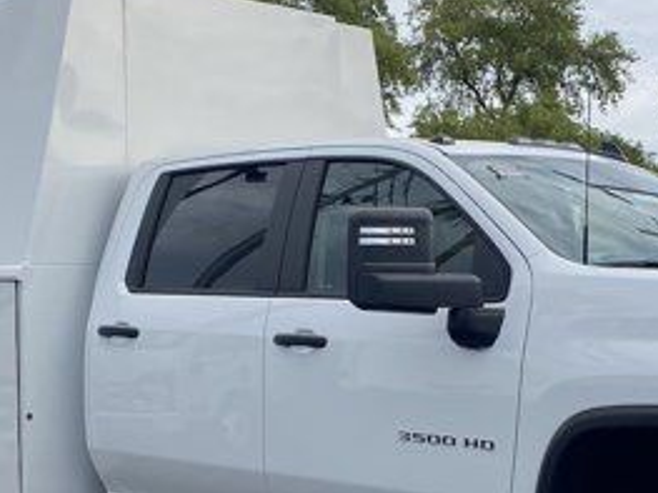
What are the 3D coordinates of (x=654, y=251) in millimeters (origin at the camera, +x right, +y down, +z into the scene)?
(1138, 14, 5135)

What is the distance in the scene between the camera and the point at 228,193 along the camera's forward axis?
6.20m

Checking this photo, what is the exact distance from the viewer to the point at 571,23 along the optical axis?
43.2 metres

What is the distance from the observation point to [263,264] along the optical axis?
592 centimetres

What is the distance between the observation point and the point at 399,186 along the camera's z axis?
5.58 m

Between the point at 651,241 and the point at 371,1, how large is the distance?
3347 centimetres

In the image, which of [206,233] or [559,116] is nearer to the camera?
[206,233]

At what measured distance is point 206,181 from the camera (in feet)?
20.8

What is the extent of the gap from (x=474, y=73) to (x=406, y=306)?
126ft

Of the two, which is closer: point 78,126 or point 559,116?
point 78,126

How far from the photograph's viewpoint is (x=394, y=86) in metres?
34.9

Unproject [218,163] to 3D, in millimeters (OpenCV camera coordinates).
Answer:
(-454, -340, 6306)

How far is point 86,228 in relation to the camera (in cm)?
668

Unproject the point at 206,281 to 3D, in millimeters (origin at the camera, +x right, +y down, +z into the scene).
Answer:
(-494, 145, 6106)

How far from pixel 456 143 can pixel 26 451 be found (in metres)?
2.32

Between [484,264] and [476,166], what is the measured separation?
52 centimetres

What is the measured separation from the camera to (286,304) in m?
5.72

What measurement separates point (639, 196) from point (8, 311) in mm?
2749

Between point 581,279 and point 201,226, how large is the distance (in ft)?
6.56

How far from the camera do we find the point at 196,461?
5.96 metres
